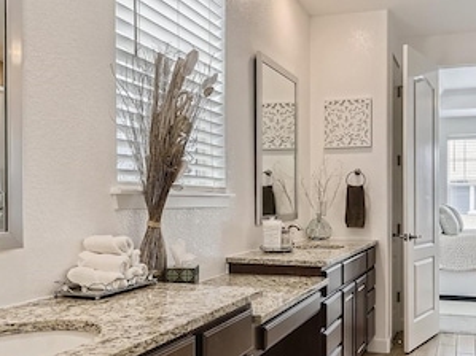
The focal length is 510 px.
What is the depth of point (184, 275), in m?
1.898
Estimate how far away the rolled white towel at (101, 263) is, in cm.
157.7
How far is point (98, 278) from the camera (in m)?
1.546
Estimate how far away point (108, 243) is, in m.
1.623
